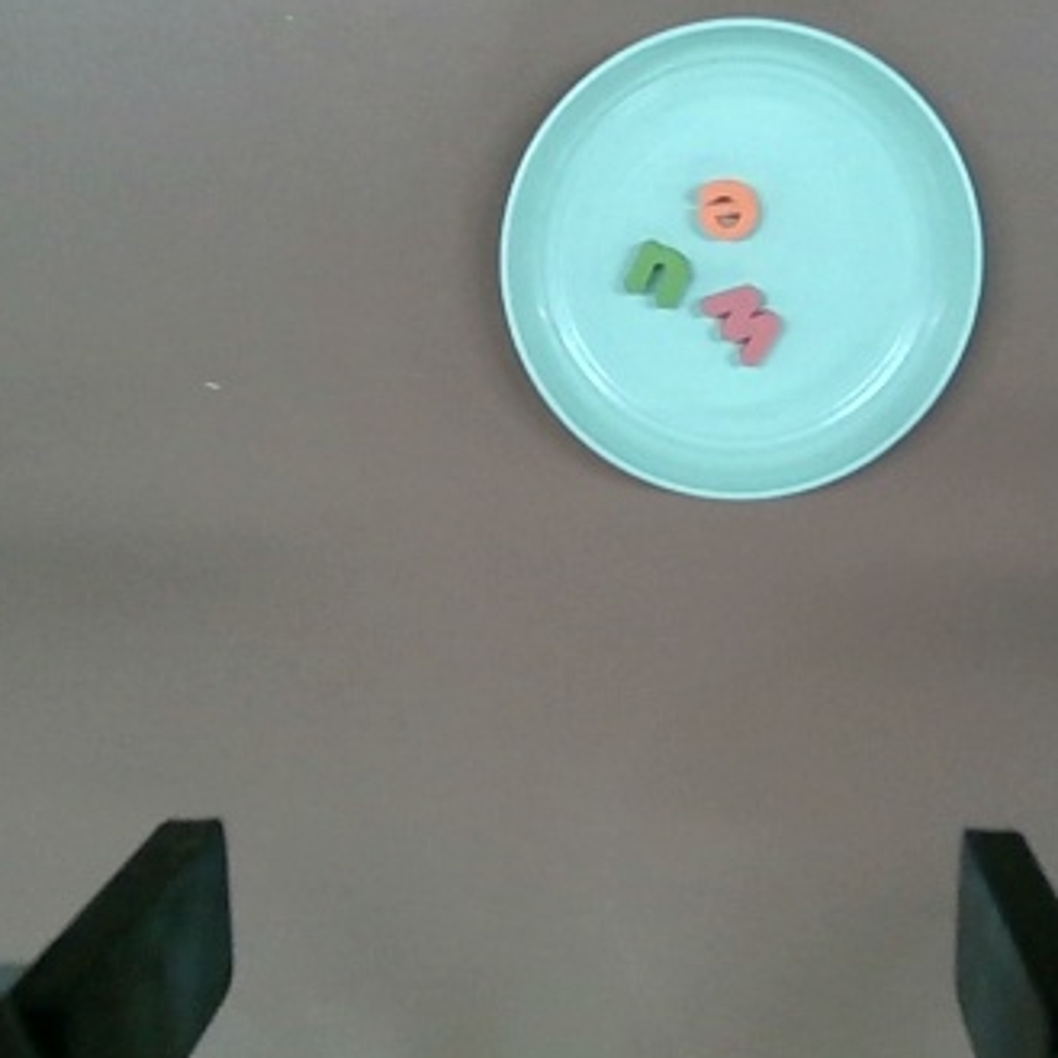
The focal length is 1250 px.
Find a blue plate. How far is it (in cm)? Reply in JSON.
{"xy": [860, 252], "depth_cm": 53.0}
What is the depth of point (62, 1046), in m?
0.113
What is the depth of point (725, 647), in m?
0.579
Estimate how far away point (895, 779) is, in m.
0.592
